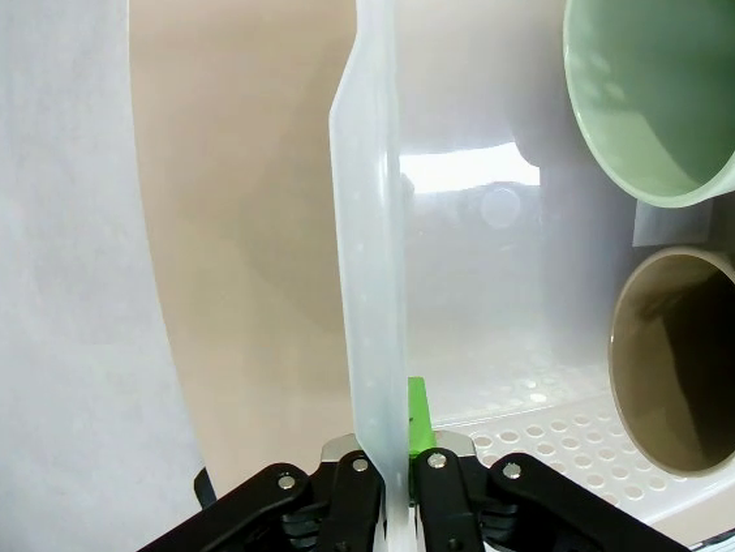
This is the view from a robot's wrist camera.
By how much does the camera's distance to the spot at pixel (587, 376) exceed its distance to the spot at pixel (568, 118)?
4.1 centimetres
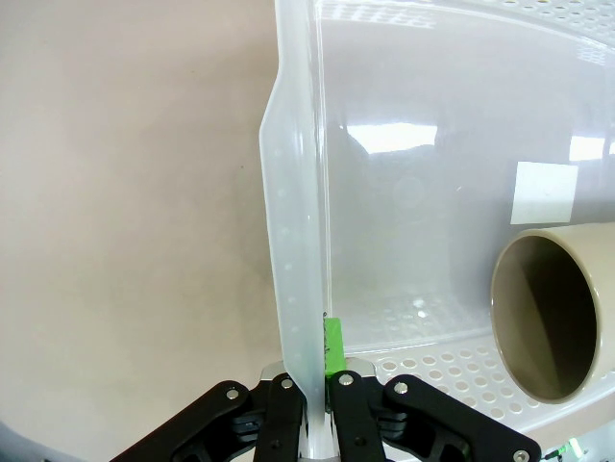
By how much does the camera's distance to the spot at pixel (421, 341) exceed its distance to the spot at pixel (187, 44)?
6.5 centimetres
